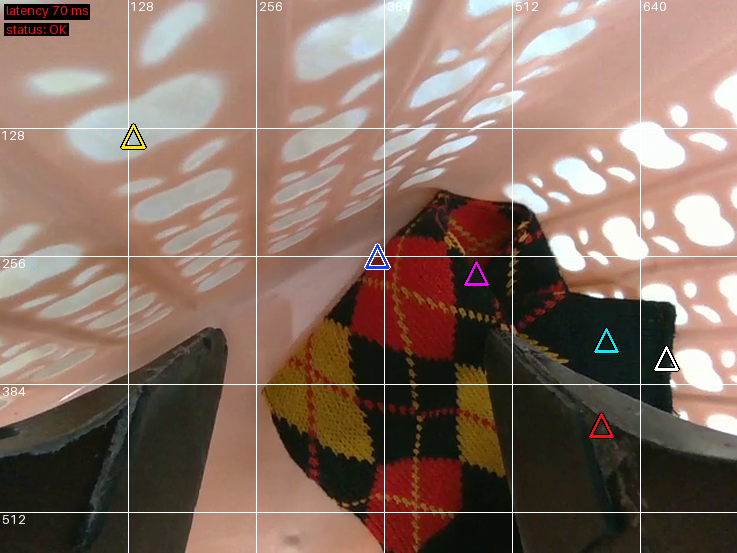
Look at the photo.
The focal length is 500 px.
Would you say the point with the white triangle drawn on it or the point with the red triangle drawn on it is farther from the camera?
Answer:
the point with the white triangle drawn on it
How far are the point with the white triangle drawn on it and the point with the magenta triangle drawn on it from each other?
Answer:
6 centimeters
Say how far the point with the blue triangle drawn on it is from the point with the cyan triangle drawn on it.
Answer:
7 centimeters
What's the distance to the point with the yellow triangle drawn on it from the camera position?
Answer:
7 centimeters
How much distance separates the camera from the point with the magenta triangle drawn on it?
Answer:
16 centimeters
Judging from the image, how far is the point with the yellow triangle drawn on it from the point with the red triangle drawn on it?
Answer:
9 centimeters
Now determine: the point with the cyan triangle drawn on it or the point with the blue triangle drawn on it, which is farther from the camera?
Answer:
the point with the blue triangle drawn on it
